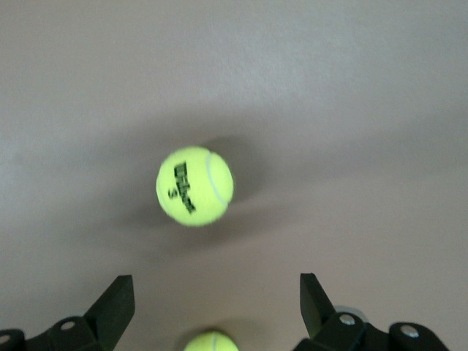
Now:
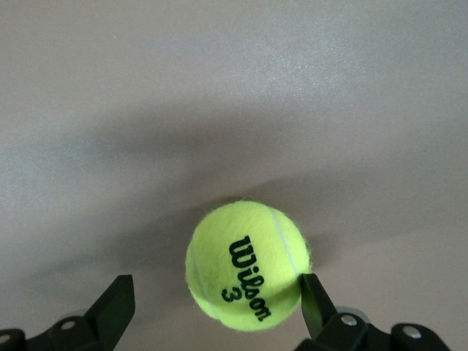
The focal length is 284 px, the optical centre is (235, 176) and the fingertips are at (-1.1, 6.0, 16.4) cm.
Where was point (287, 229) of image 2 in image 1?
[214, 163]
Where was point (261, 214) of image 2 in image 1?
[198, 152]
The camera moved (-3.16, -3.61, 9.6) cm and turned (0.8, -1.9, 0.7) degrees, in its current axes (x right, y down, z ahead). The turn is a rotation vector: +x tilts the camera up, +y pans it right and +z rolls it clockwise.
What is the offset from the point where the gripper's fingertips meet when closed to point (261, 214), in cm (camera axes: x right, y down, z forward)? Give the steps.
In image 1: (198, 152)
Lens distortion: small
Corrected for the turn = (198, 152) rotated by (-0.8, 1.9, -0.7) degrees = (207, 156)
Parallax in y = 156 - 214 = -58 px
Pixels from centre = 156 - 176 = -20 px
Depth = (focal length * move down - pixels from centre * move ahead) / parallax = (284 * (-3.61) - (-20) * 9.6) / (-58) = (-1025.24 - (-192)) / (-58) = -833.24 / (-58) = 14.4 cm
Right of the camera = (x - centre x) * depth / focal length = (261 - 235) * 14.4 / 284 = 1.3 cm
Down from the camera = (y - centre y) * depth / focal length = (214 - 176) * 14.4 / 284 = 1.9 cm
Offset = (right, down, depth) - fingertips = (1.3, 1.9, 14.4) - (-1.1, 6.0, 16.4) = (2.4, -4.1, -2.0) cm
Would closing now pinch that exact spot? no
